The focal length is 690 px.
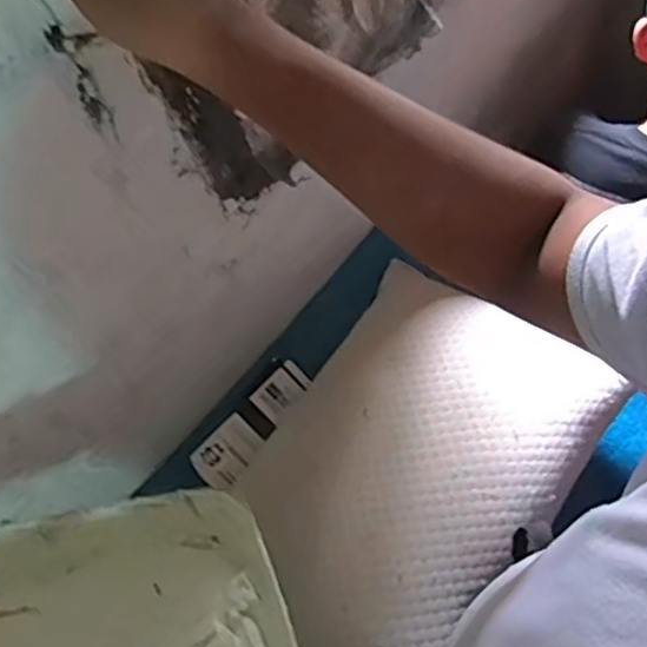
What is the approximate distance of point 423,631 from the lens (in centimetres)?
67.4

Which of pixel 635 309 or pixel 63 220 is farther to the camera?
pixel 63 220

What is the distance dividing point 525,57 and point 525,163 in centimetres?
99.3

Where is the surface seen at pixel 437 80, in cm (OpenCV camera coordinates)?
(22.1, -46.7, 130.7)

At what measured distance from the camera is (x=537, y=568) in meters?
0.36

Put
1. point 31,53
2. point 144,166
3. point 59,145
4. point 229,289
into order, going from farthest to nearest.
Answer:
1. point 229,289
2. point 144,166
3. point 59,145
4. point 31,53

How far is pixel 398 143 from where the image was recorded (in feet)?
1.26

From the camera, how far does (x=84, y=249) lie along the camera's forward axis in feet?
1.99

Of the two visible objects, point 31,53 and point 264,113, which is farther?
point 31,53

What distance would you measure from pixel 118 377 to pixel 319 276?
0.31 metres

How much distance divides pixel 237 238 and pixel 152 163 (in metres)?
0.18

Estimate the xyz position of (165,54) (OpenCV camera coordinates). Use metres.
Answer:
(-0.078, -0.134, 0.347)

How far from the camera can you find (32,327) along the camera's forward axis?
0.61 meters

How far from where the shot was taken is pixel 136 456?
83.6 cm

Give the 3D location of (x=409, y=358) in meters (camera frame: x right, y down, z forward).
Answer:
(0.104, 0.042, 0.814)

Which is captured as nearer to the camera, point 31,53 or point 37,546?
point 31,53

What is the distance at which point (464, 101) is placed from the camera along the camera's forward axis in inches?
52.43

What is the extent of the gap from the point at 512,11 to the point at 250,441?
2.957ft

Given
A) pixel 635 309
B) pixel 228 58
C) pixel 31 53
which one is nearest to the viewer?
pixel 635 309

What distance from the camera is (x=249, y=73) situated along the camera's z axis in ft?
1.19

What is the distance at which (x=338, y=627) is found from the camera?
0.67 meters

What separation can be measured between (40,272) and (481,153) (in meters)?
0.38

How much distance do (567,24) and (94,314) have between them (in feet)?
3.33
